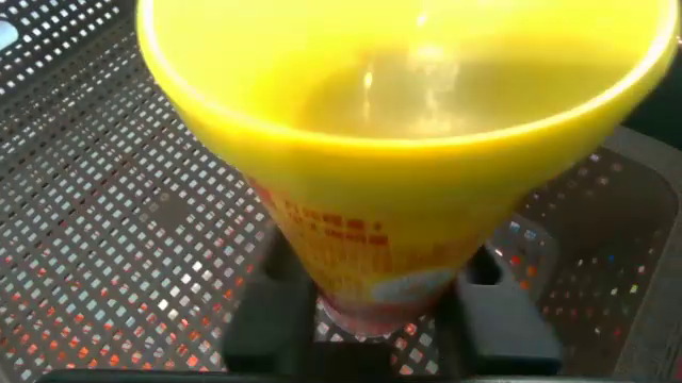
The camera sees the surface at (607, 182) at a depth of 8 in.
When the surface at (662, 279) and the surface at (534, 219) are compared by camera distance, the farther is the surface at (534, 219).
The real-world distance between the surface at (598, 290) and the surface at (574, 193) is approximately 3 in.
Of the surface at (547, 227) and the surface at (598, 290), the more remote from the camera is the surface at (547, 227).
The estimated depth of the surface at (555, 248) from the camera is 9 in.
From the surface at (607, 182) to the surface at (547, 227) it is 2 in.
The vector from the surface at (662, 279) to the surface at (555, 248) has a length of 3 in.
